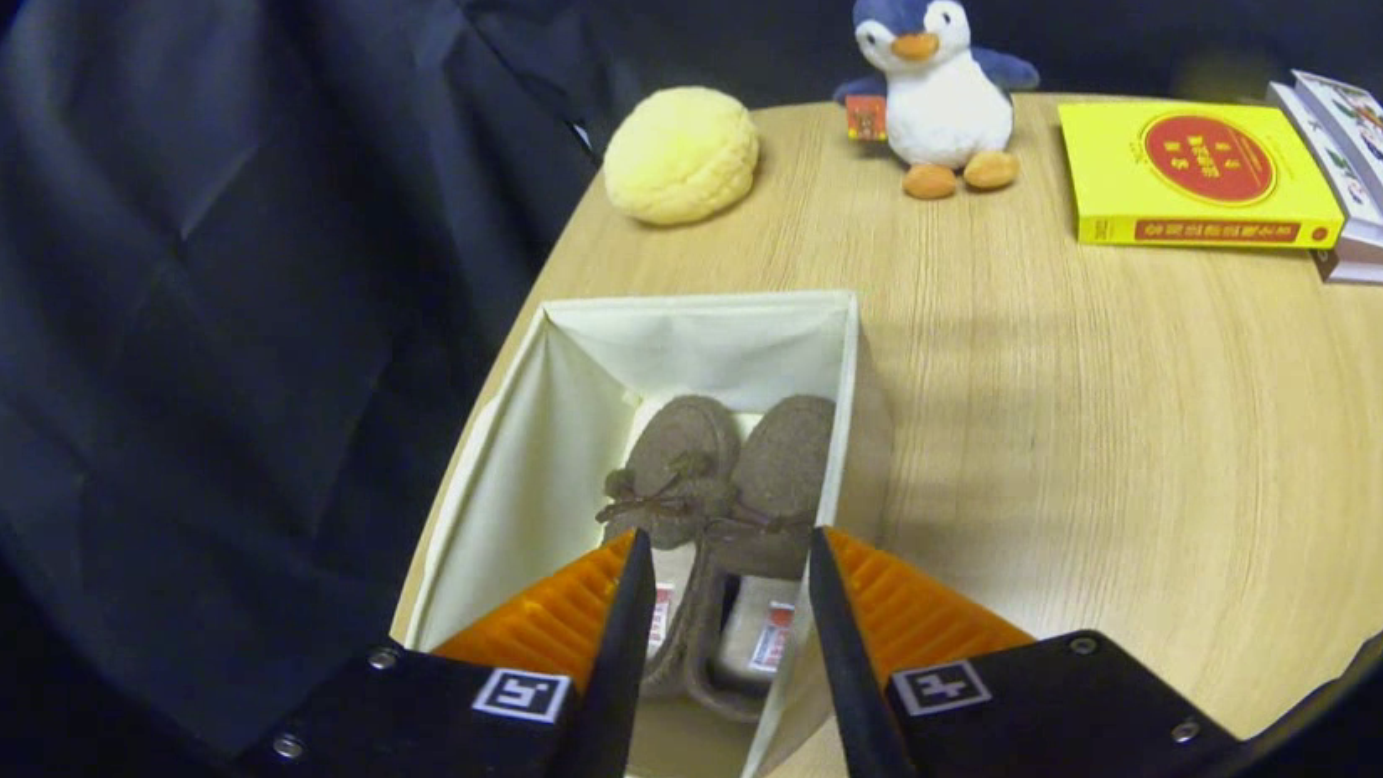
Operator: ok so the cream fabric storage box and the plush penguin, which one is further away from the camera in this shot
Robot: plush penguin
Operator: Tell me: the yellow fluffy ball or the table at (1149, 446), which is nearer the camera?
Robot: table
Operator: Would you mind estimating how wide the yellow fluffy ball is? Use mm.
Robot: 163
